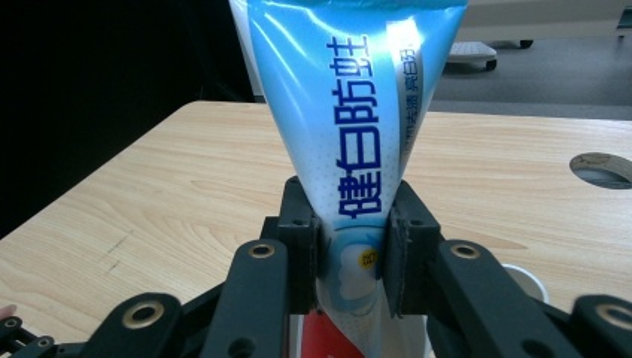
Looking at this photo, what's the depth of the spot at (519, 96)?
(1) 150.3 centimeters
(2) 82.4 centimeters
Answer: 1
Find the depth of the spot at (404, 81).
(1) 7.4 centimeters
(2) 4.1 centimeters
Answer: 1
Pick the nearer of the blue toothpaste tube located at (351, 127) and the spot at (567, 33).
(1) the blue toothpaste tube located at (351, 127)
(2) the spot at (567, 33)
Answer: 1
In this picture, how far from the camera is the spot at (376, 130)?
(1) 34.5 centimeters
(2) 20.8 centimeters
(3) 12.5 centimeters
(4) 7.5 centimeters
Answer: 4
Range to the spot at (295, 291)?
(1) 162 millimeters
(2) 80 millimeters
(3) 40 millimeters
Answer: 2
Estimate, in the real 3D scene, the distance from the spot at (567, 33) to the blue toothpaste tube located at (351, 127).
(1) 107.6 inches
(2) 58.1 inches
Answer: 2
